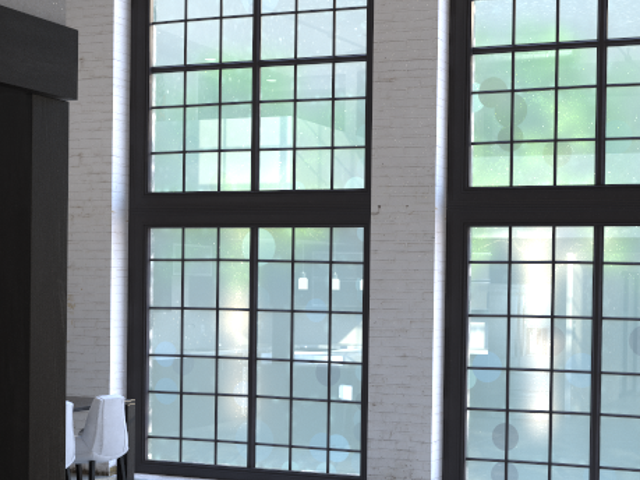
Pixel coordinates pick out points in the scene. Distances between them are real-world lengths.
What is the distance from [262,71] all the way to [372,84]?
4.04 ft

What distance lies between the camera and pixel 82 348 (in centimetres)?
1111

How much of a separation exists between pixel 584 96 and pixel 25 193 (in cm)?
691

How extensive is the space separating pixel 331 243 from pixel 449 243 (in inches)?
42.4

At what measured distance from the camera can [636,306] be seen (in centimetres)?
933

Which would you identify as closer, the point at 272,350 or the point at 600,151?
the point at 600,151

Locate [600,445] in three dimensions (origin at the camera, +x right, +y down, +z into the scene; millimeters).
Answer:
(2170, 1591, 9395)

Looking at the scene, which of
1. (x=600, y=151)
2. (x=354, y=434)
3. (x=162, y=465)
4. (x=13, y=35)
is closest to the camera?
(x=13, y=35)

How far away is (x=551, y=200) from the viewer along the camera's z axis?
9.58 metres

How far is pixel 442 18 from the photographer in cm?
987

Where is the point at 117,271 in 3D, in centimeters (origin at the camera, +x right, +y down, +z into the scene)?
(-178, 28, 1110)

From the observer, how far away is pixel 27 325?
333 cm

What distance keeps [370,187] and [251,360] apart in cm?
184

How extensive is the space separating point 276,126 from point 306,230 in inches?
37.2

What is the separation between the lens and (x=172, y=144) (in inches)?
440

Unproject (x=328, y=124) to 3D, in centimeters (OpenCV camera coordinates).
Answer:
(8, -97, 1051)

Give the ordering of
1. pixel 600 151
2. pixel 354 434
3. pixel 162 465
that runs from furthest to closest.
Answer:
1. pixel 162 465
2. pixel 354 434
3. pixel 600 151

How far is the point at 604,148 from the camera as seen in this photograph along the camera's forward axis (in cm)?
947

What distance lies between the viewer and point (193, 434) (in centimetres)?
1096

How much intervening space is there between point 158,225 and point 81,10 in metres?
2.01

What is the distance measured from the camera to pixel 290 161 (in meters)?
10.6

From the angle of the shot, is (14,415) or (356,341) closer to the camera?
(14,415)

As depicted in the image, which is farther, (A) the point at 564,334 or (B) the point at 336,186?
(B) the point at 336,186
